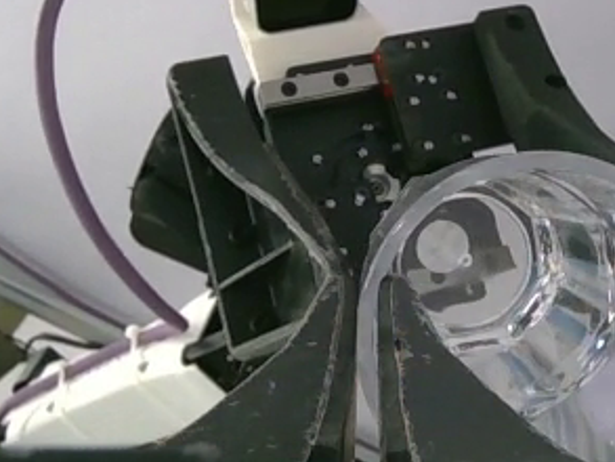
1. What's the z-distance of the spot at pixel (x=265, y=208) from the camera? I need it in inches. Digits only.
10.2
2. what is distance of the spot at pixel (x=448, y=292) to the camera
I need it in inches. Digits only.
7.8
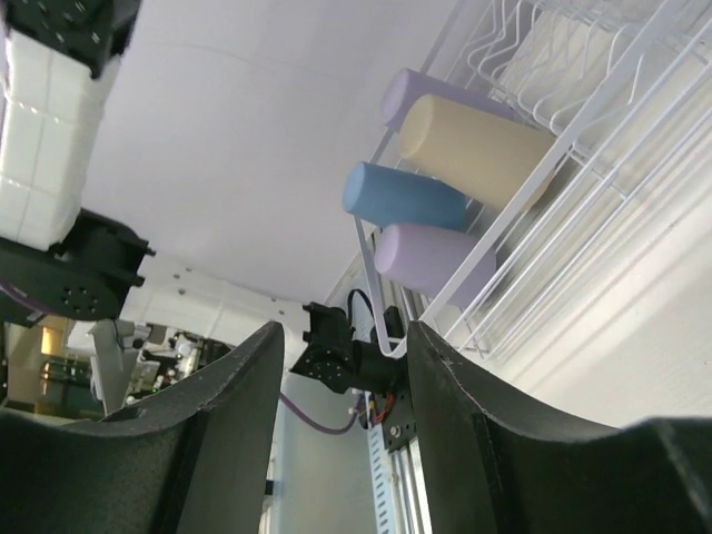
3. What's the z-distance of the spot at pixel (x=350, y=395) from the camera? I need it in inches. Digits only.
27.2
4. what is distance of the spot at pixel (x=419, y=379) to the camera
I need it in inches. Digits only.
4.9
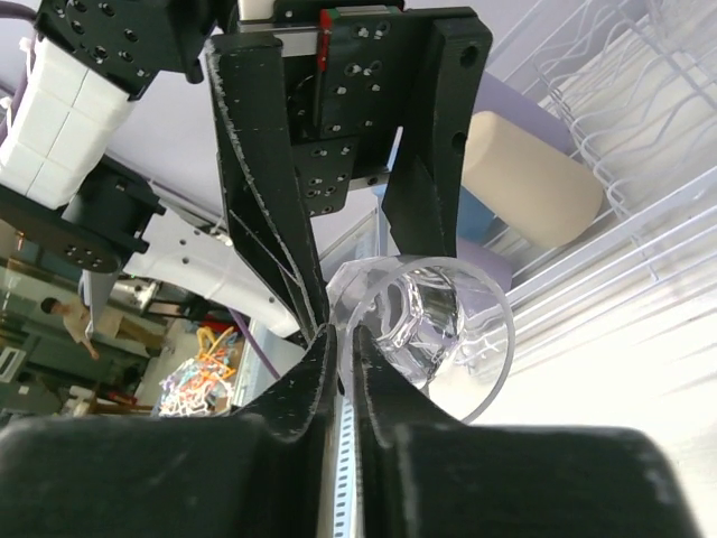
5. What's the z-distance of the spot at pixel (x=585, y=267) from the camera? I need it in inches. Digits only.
16.0
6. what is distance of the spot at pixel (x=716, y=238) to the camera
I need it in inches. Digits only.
12.8
